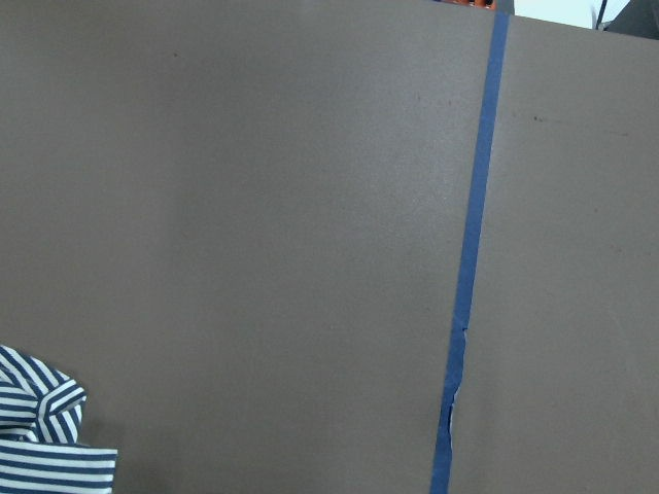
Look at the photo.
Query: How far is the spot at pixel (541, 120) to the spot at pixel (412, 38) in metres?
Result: roughly 0.105 m
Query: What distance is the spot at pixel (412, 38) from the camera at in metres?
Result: roughly 0.332 m
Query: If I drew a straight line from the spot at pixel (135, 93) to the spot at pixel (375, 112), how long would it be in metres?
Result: roughly 0.160 m
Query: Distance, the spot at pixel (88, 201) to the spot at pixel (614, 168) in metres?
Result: roughly 0.340 m
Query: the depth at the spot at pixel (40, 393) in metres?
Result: roughly 0.264 m
